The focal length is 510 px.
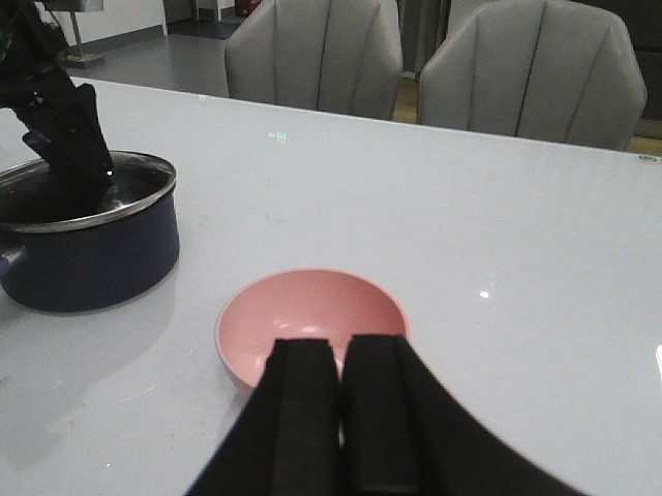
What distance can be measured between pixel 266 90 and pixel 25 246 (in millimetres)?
1100

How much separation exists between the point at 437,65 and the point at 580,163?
52.1cm

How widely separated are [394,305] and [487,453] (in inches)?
12.40

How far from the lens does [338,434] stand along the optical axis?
82 mm

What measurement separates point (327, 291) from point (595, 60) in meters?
1.018

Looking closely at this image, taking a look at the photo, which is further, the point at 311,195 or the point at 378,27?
the point at 378,27

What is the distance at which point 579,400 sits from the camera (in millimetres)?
382

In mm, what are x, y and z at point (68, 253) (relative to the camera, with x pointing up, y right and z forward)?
(-14, -203, 403)

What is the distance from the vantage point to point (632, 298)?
1.605ft

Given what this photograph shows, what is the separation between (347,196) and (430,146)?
9.05 inches

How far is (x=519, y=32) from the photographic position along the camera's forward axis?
1200mm

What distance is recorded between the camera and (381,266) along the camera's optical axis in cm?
52.3

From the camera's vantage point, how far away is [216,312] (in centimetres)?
45.3

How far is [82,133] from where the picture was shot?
1.376ft

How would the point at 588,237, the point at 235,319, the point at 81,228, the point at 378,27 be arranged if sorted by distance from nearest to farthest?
the point at 235,319 → the point at 81,228 → the point at 588,237 → the point at 378,27

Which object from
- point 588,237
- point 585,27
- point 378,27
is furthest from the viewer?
point 378,27

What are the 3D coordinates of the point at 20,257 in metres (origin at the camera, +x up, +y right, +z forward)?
(-0.017, -0.236, 0.394)

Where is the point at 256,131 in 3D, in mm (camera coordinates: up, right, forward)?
(173, -119, 843)

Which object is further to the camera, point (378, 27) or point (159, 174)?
point (378, 27)

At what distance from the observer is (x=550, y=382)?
39.5cm

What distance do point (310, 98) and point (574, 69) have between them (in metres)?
0.665

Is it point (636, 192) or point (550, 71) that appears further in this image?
point (550, 71)

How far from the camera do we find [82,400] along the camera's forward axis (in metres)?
0.368
